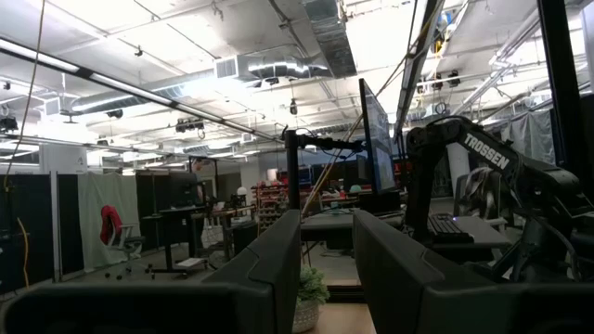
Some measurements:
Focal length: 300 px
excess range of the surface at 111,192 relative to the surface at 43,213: 0.66 m
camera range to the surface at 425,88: 4.89 m
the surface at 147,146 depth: 5.20 m
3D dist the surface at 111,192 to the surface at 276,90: 2.85 m
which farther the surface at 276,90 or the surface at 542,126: The surface at 276,90
